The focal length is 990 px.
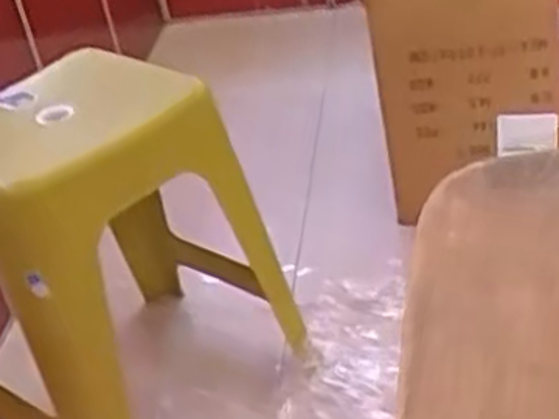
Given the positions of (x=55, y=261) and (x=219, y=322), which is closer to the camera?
(x=55, y=261)

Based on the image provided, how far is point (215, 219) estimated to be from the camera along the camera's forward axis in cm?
135.8

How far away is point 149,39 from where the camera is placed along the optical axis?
273.0cm

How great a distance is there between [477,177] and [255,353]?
1.13 meters

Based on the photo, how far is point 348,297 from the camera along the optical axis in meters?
1.49

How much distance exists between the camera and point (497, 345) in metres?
0.36

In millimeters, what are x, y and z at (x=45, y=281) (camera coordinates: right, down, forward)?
(-253, 79, 1120)

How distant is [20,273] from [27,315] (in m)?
0.06

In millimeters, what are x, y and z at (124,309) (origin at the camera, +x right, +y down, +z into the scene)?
(-250, 164, 1663)

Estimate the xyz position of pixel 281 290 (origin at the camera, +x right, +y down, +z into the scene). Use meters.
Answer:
(0.004, 0.117, 1.428)

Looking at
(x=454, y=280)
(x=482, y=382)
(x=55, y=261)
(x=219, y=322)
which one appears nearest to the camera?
(x=482, y=382)

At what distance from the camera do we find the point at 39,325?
3.812ft

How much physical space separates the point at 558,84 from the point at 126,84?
738 millimetres

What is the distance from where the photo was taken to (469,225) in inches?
17.61

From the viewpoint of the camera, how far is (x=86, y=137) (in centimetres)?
128.5

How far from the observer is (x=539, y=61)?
1.55 m

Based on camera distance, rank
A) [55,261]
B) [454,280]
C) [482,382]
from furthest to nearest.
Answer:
1. [55,261]
2. [454,280]
3. [482,382]

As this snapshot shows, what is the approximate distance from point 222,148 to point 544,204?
2.833 feet

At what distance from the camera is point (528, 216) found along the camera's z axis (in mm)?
433

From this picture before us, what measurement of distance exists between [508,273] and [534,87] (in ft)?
4.11

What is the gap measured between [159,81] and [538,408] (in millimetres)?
984

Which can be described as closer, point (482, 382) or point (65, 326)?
point (482, 382)

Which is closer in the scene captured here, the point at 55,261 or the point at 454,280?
the point at 454,280
